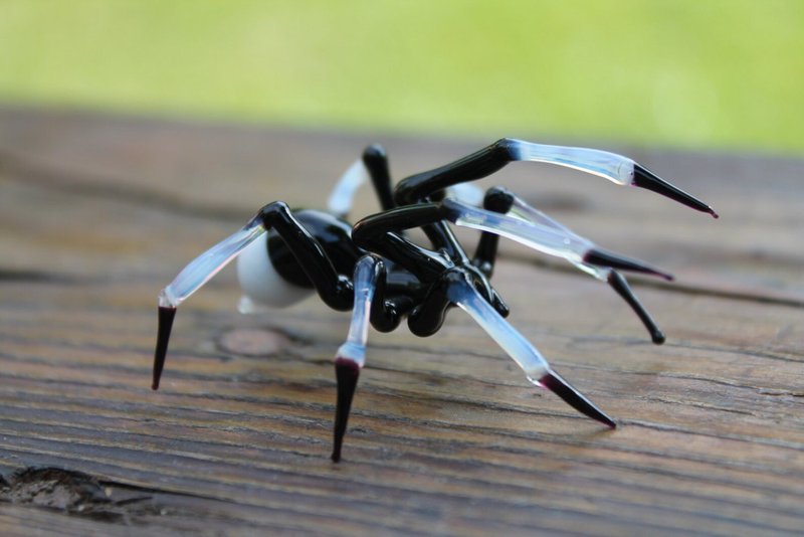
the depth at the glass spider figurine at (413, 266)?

~163 mm.

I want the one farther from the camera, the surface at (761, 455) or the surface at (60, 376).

The surface at (60, 376).

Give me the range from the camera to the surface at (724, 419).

~143 mm.

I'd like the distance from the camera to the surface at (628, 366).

~156 mm.

